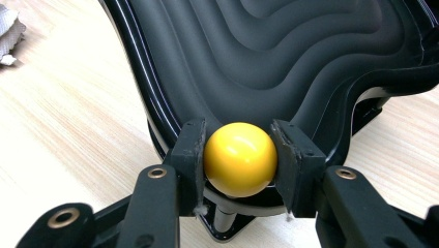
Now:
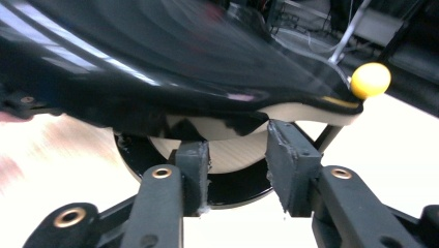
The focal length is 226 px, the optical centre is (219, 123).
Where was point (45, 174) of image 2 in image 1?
[27, 124]
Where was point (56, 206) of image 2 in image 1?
[41, 151]
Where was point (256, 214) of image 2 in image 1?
hidden
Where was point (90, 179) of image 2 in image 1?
[74, 126]
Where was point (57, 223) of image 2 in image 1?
on the gripper
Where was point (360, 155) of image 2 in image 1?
hidden
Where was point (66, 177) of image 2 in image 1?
[49, 126]
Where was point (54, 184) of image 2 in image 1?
[37, 133]
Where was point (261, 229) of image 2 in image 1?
hidden
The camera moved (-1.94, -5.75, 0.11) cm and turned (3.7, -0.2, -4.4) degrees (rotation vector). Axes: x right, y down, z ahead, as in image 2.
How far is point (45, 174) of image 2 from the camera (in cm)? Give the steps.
In image 1: (27, 124)
Lens distortion: small
With the camera's turn undone = (27, 124) rotated by (-3.7, 0.2, 4.4) degrees = (28, 124)
Shift in y = 124 - 174 = -50 px
Pixels from centre = 124 - 123 = 1 px
Depth = (focal length · move down - pixels from centre · move ahead) / shift = (226 · (-5.75) - 1 · 0.11) / (-50) = (-1299.5 - 0.11) / (-50) = -1299.61 / (-50) = 26.0 cm
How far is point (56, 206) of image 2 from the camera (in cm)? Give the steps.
In image 1: (41, 151)
Lens distortion: small
With the camera's turn undone = (41, 151) rotated by (-3.7, 0.2, 4.4) degrees = (39, 152)
Shift in y = 152 - 206 = -54 px
Pixels from centre = 152 - 123 = 29 px
Depth = (focal length · move down - pixels from centre · move ahead) / shift = (226 · (-5.75) - 29 · 0.11) / (-54) = (-1299.5 - 3.19) / (-54) = -1302.69 / (-54) = 24.1 cm
